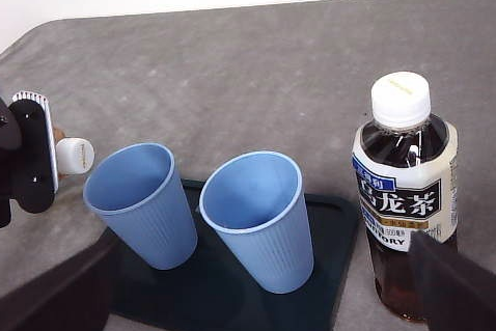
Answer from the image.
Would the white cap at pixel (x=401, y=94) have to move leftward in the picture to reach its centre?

yes

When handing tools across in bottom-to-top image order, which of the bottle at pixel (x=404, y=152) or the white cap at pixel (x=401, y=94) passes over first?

the bottle

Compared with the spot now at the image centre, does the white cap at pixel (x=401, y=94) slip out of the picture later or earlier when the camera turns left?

earlier

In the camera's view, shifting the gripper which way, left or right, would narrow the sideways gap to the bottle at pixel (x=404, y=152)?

right

